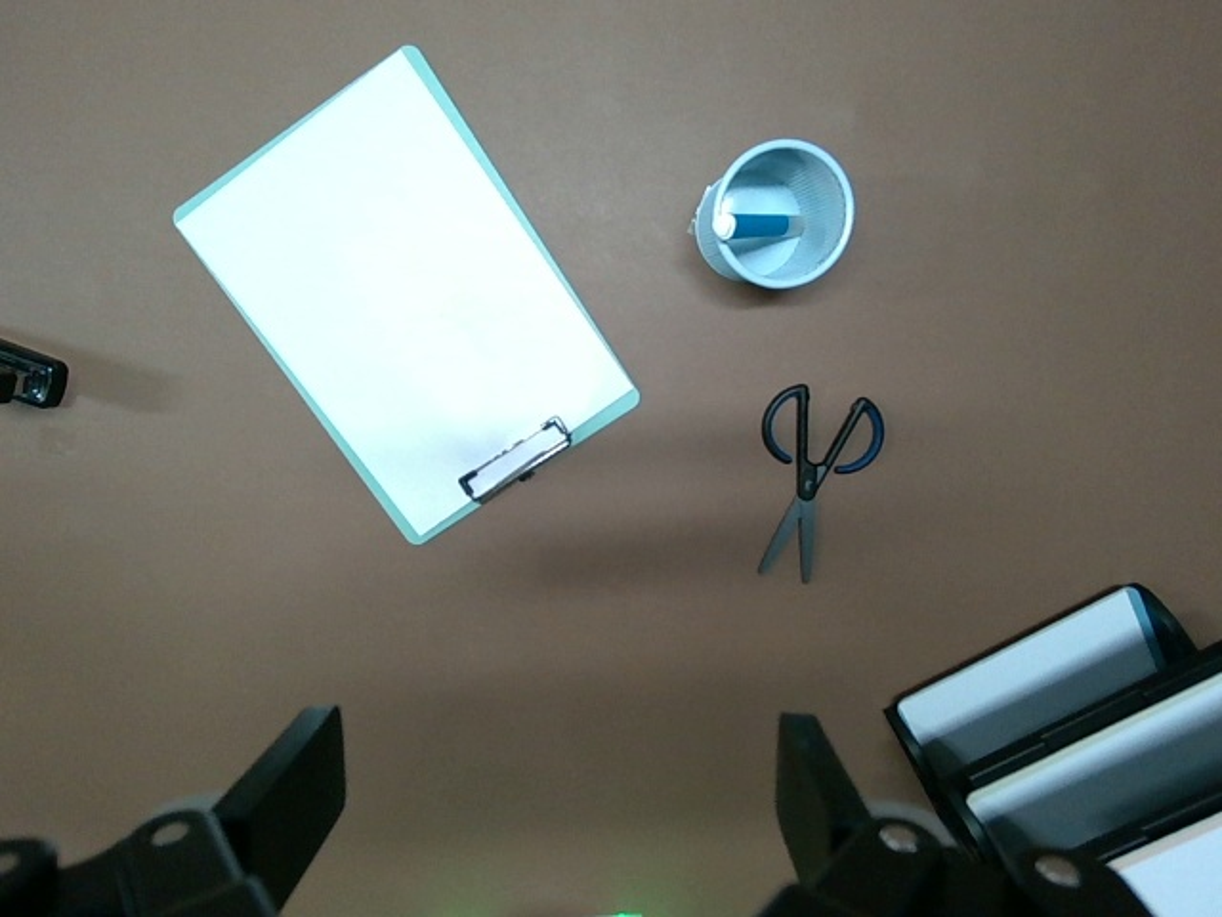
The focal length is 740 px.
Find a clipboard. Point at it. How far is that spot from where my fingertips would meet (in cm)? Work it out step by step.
Where the fingertips would meet: at (567, 731), depth ~ 16.4 cm
Clipboard: at (371, 247), depth ~ 55.3 cm
Ahead = object depth - fingertip depth = 55.3 - 16.4 = 38.9 cm
Right of the fingertips ~ -17.3 cm
Down from the fingertips ~ -22.1 cm
Total distance = sqrt(ahead**2 + right**2 + down**2) = sqrt(38.9**2 + (-17.3)**2 + (-22.1)**2) = 48.0 cm
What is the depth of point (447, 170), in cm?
54.4
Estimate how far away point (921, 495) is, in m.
0.606
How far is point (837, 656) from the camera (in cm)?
63.3
